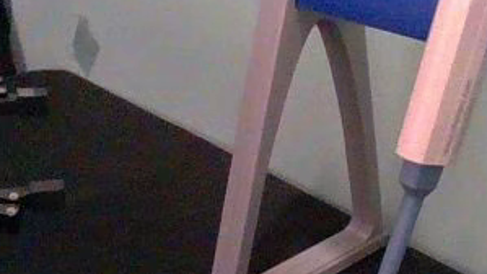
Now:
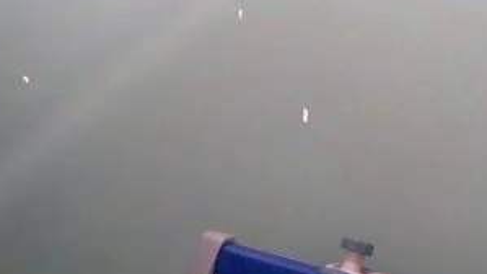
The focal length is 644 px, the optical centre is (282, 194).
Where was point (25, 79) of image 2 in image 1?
out of view
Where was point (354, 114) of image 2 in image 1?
out of view
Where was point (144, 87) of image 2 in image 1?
out of view
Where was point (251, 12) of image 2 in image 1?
out of view
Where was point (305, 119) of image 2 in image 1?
out of view
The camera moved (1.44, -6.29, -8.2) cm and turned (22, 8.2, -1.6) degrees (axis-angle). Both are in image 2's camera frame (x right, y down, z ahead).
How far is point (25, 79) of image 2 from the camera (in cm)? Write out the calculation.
Match in image 1: out of view, so can't triangulate
Depth ~ 79.0 cm
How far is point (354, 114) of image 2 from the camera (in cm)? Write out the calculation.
Match in image 1: out of view, so can't triangulate
Depth ~ 49.5 cm
